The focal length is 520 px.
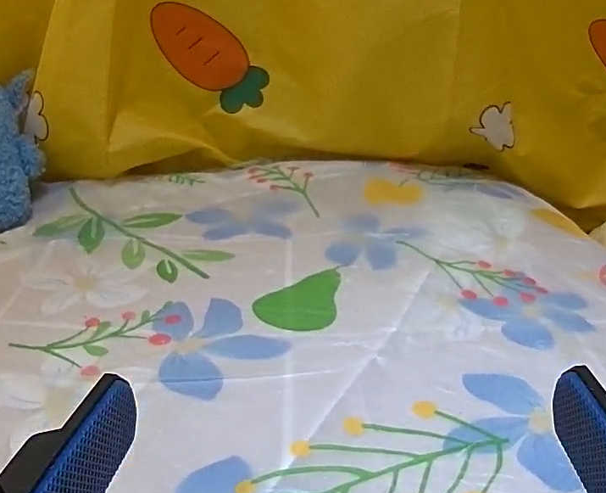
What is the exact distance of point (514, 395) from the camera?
27.6cm

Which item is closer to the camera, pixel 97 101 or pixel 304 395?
pixel 304 395

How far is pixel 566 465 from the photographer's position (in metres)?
0.223

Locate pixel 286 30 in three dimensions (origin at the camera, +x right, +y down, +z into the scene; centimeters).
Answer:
(-2.1, -24.1, 54.4)

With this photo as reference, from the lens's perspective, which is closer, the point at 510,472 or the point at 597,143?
the point at 510,472

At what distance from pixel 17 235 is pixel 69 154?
119mm

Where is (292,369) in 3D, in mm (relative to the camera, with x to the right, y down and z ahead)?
(-7, 72, 299)

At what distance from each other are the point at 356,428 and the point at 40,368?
19.1 cm

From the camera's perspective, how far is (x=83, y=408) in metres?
0.096

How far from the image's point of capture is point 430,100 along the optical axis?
1.733 feet

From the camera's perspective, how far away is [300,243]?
454 mm

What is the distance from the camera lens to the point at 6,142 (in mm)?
459

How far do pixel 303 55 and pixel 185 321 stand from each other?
34.4 centimetres

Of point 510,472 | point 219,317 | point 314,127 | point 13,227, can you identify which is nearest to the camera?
point 510,472

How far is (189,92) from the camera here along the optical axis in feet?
1.907

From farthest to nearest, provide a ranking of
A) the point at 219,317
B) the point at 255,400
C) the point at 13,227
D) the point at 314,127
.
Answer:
the point at 314,127 → the point at 13,227 → the point at 219,317 → the point at 255,400

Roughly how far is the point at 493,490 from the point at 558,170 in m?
0.504

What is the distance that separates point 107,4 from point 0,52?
0.173 meters

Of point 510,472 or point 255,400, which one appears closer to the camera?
point 510,472

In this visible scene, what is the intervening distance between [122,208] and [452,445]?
14.80 inches

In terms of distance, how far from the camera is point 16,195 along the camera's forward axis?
1.464 feet

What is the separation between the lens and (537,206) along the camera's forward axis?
1.691 ft

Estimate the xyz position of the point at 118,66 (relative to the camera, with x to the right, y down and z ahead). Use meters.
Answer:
(-0.194, -0.184, 0.489)
